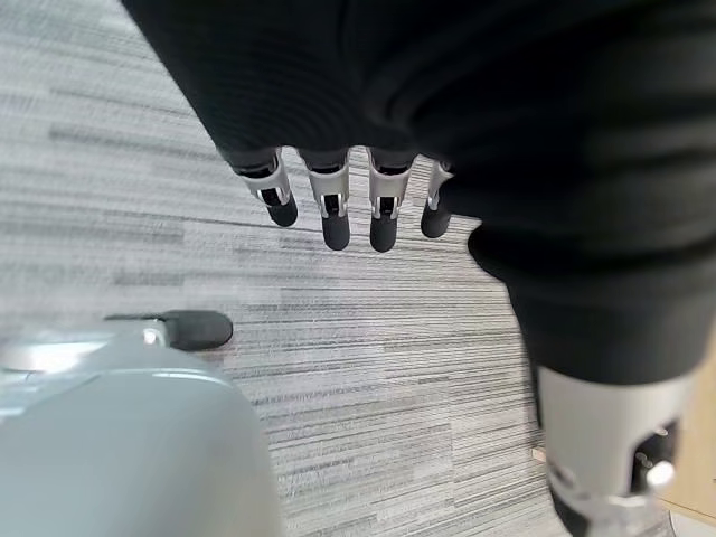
### Say the depth of pixel (58,282). (in centimeters) Format: JSON
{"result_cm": 45.7}

### the depth at pixel (379,173)? (in centimeters) Format: JSON
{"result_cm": 12.7}

### Please determine how far apart pixel (137,508) and pixel (679,510) are. (in centimeters) Format: JSON
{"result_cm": 78.1}

### If you stretched a string from pixel (379,173) straight to pixel (358,507), how long would it be? (in centimeters) Format: JSON
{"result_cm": 64.3}

### What's the spatial distance between pixel (463,209) and pixel (58,282)? (in centimeters) Format: JSON
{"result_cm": 57.2}

### Where along the depth axis is pixel (467,64), counting from the camera? (in centimeters) Format: JSON
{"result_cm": 4.7}

### Guess how far pixel (463,209) is from the lens. (in centimeters) Format: JSON
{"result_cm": 6.4}

